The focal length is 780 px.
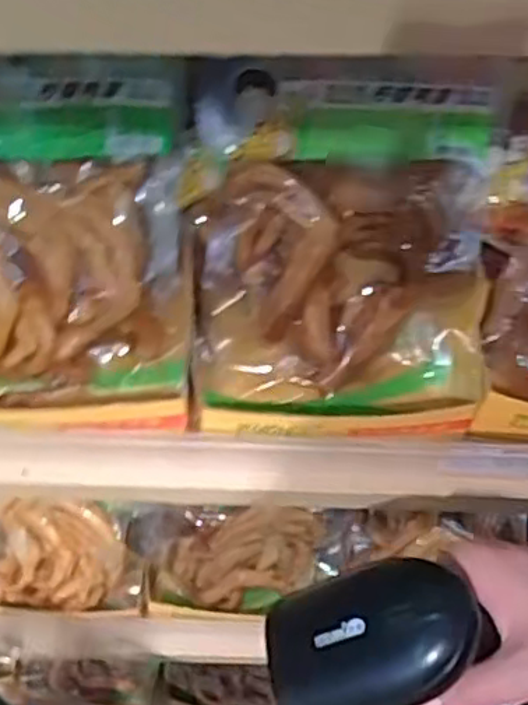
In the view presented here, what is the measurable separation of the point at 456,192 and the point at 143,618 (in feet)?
1.703

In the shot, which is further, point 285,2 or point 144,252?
point 144,252

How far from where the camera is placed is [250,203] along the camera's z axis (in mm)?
488

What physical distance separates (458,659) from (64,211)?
32.4 centimetres

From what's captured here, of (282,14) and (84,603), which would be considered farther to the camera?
(84,603)

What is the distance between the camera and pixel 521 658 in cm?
36.9

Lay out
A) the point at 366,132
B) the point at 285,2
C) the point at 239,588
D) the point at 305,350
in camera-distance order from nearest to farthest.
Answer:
1. the point at 285,2
2. the point at 366,132
3. the point at 305,350
4. the point at 239,588

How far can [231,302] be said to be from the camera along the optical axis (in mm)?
539

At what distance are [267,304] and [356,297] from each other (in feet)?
0.199

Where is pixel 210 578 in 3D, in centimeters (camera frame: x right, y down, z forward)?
(-5.2, 21.2, 75.1)

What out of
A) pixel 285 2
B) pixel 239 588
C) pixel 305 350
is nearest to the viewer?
pixel 285 2

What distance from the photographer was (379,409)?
0.551m

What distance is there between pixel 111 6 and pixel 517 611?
316 mm

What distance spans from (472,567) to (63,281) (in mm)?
292

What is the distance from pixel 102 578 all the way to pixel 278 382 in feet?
1.035

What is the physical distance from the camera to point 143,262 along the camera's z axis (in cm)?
51.0

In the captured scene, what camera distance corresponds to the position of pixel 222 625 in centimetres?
78.6

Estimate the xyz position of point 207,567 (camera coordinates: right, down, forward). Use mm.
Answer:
(-53, 198, 736)

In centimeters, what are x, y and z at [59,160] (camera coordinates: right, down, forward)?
(-12.5, -11.7, 46.6)

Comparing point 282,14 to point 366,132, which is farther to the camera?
point 366,132

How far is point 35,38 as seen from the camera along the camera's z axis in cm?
26.8

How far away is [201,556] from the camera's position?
72.2 cm

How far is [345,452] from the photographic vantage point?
512mm
